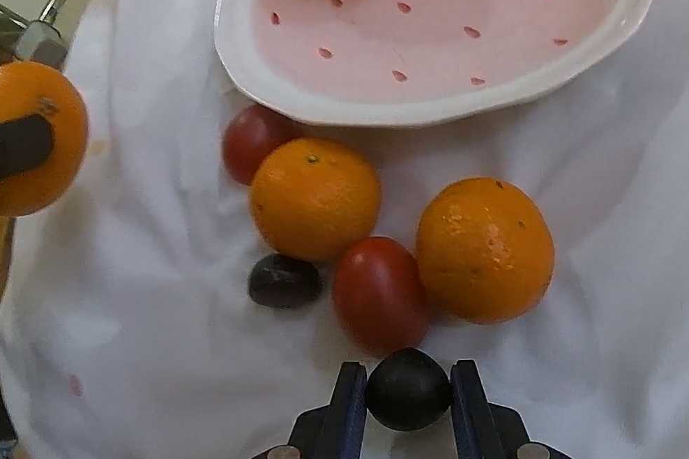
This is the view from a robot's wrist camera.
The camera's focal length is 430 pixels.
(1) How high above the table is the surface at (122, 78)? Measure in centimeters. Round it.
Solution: 4
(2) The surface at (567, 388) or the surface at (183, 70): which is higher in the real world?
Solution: surface at (183, 70)
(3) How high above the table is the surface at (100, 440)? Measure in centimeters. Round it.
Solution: 2
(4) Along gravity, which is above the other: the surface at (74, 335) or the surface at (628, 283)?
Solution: surface at (74, 335)
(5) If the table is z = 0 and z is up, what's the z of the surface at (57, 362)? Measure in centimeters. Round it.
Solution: 3
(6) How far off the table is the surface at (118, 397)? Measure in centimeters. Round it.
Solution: 2
